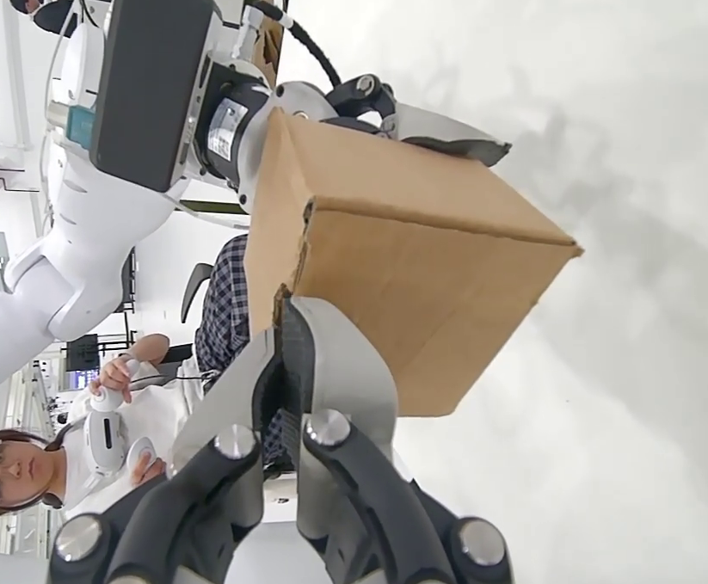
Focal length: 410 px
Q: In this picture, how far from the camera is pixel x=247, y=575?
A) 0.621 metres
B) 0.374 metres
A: B
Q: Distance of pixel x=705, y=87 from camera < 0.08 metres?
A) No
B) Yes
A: A
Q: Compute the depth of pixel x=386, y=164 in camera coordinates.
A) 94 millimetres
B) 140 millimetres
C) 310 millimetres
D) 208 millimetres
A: B
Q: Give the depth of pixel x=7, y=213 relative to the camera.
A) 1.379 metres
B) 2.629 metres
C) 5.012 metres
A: C
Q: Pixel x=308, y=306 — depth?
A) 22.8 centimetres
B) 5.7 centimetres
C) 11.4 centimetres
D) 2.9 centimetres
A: C
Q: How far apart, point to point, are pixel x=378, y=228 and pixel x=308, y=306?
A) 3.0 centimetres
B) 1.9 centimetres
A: A
